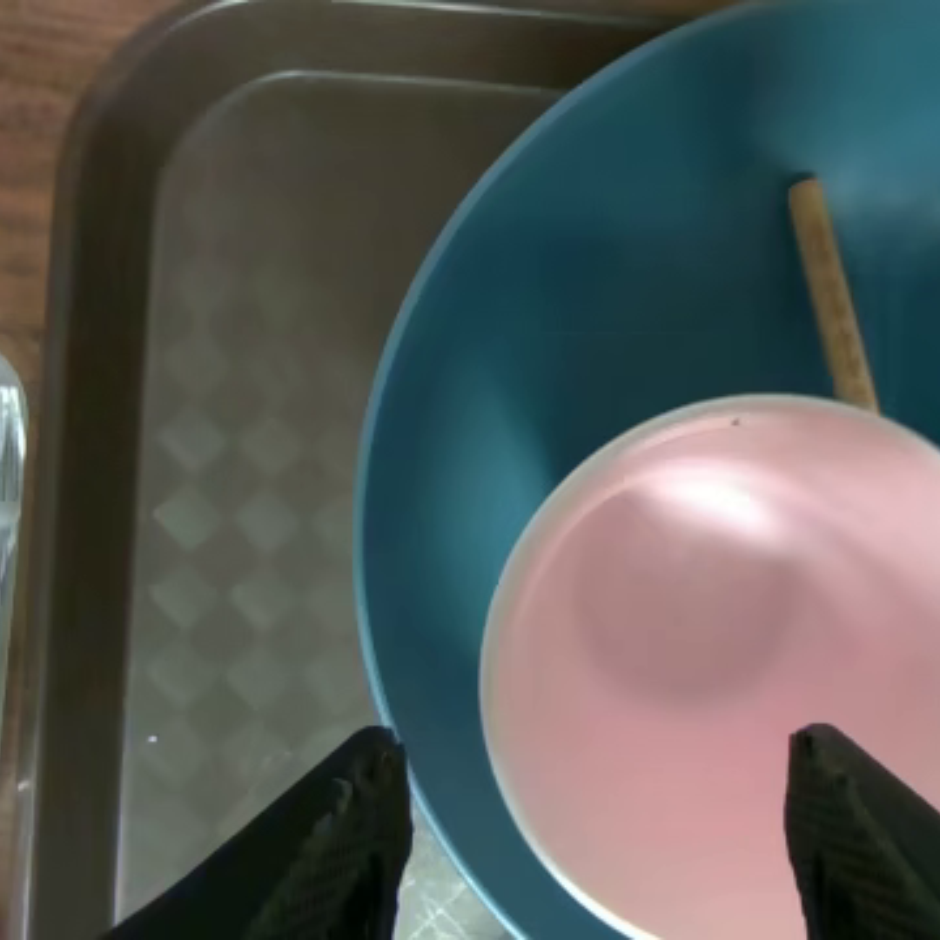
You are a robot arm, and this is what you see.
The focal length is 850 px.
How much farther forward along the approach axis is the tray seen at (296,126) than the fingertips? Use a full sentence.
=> Only counting the approach direction, the tray seen at (296,126) is forward of the fingertip plane by 139 mm.
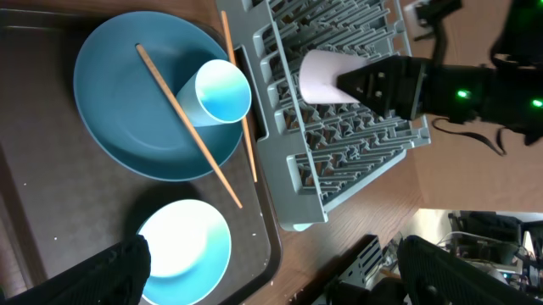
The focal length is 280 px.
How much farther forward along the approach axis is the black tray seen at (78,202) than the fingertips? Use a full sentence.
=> Only counting the approach direction, the black tray seen at (78,202) is forward of the fingertip plane by 167 mm.
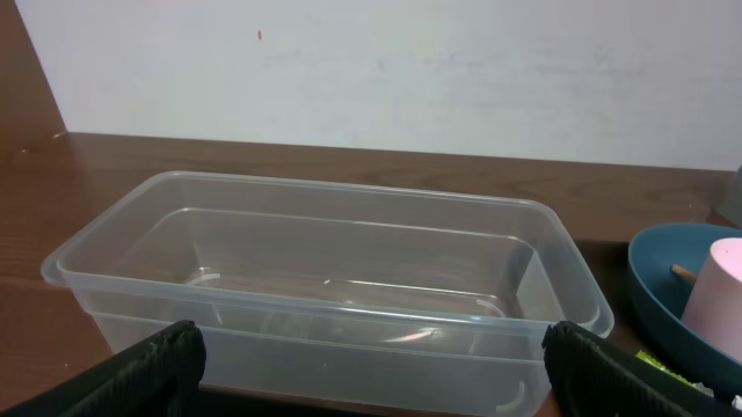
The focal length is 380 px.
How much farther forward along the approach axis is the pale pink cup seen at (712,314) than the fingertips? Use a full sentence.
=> Only counting the approach direction, the pale pink cup seen at (712,314) is forward of the fingertip plane by 127 mm.
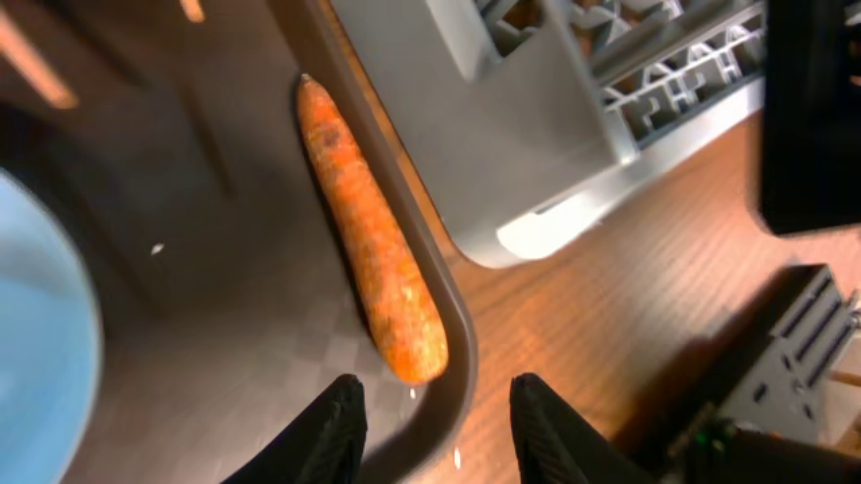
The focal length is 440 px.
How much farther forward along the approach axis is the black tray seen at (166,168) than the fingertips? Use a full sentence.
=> Only counting the approach direction, the black tray seen at (166,168) is forward of the fingertip plane by 82 mm.
